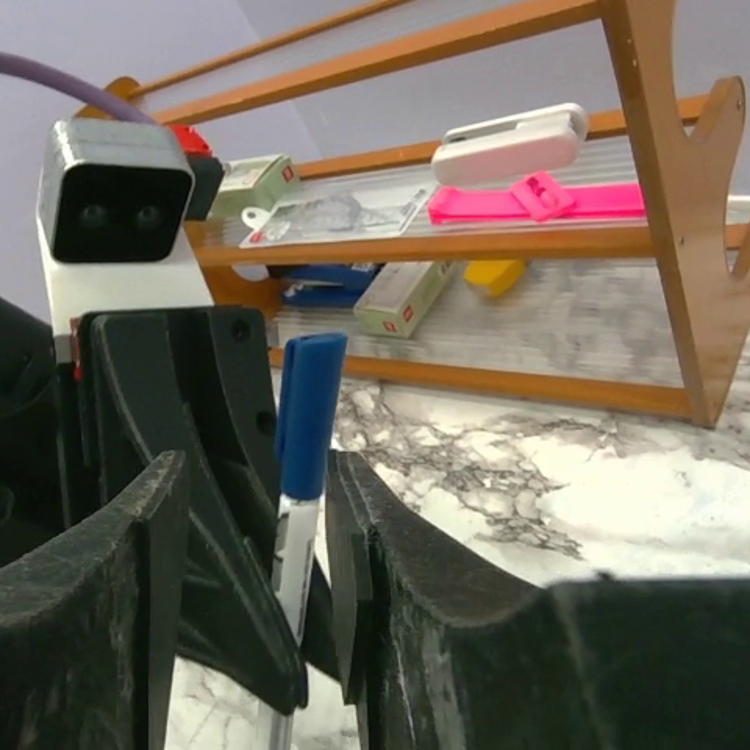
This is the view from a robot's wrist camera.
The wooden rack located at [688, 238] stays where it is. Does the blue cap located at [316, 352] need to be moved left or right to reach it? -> Right
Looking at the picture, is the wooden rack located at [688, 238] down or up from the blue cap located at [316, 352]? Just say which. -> Up
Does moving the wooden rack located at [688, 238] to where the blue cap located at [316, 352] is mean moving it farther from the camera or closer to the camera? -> Closer
